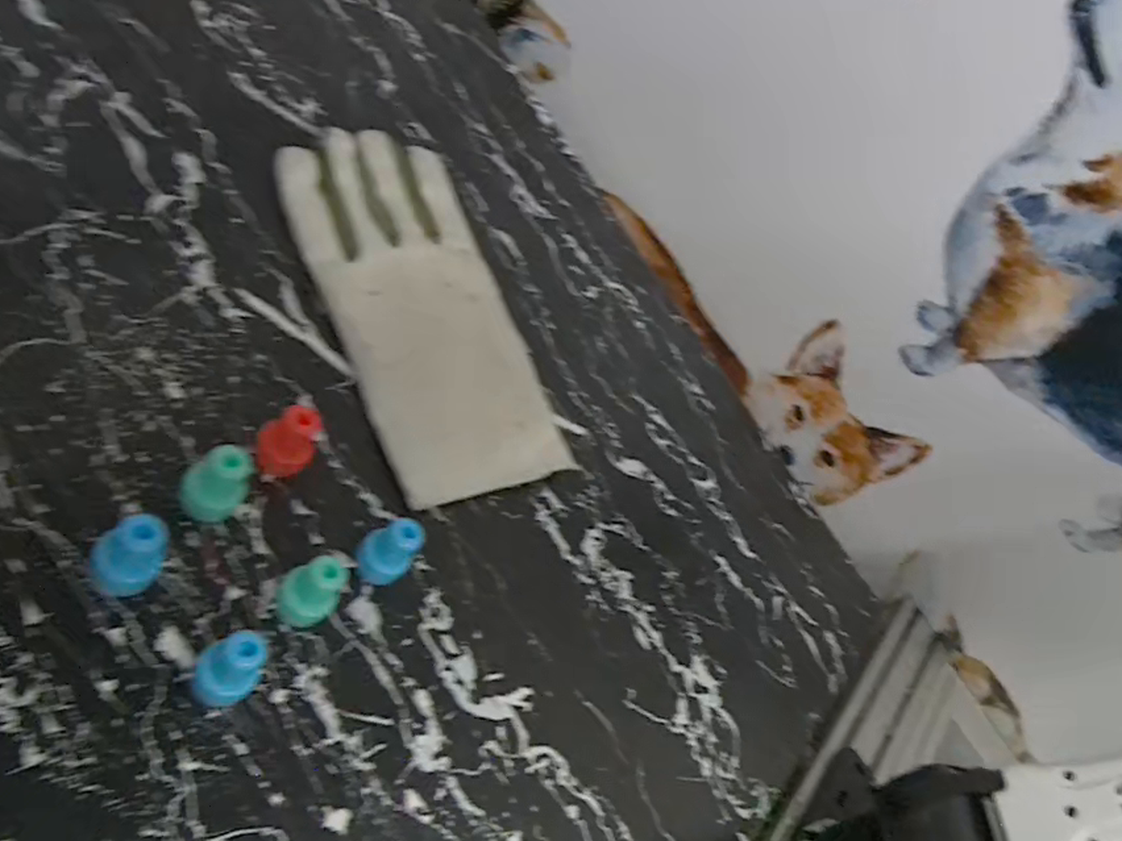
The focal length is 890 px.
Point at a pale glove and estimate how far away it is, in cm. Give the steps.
Location: (419, 317)
Edge pixels: (344, 132), (494, 492)
Span in pixels = sqrt((494 - 344)^2 + (492 - 132)^2) = 390 px
Actual span: about 24.6 cm
Distance = focal length * actual span / span in pixels = 890 * 24.6 / 390 = 56.1 cm
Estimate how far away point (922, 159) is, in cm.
68.3
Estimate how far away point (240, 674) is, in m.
0.38
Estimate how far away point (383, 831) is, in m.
0.42
